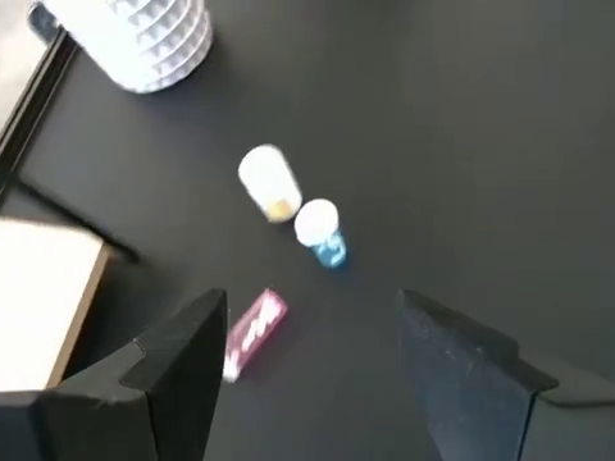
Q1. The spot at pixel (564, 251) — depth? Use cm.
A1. 28 cm

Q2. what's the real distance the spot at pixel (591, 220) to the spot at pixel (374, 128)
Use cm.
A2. 17 cm

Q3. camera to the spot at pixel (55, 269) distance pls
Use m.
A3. 0.32 m

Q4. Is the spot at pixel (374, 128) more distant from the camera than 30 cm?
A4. yes

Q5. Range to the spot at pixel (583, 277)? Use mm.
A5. 276 mm

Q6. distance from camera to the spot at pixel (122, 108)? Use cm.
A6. 44 cm

